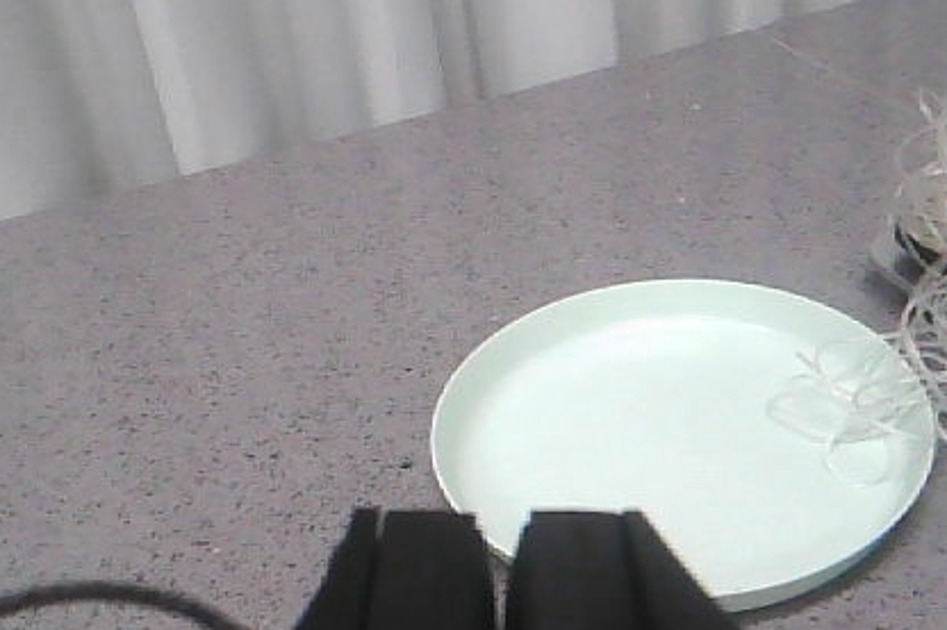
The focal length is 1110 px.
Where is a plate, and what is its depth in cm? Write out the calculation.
Position in the image: (624, 396)
Endpoints: (452, 377), (919, 488)
Size in pixels = √((919 − 452)² + (488 − 377)²) = 480 px
Actual size ≈ 18.2 cm
Depth = focal length × actual size ÷ size in pixels = 1110 × 18.2 ÷ 480 = 42.1 cm
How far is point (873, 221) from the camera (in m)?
0.555
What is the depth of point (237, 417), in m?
0.484
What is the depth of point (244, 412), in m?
0.486
